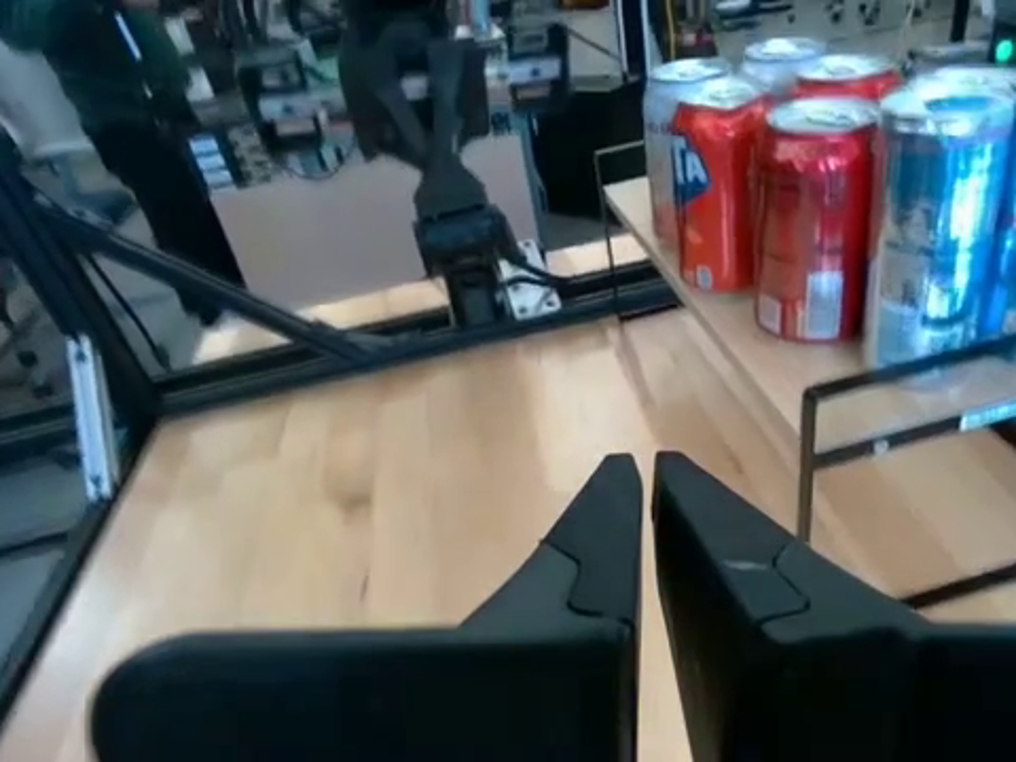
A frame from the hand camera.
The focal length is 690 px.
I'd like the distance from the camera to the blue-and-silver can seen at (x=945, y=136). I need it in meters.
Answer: I'd estimate 0.278 meters.
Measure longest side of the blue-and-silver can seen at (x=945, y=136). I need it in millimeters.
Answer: Roughly 122 millimeters.
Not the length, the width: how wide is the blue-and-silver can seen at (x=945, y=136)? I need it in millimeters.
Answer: Something like 50 millimeters.
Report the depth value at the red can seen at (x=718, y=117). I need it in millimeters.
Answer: Roughly 391 millimeters.
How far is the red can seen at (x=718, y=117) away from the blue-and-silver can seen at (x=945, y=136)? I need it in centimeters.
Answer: It's about 14.2 centimeters.
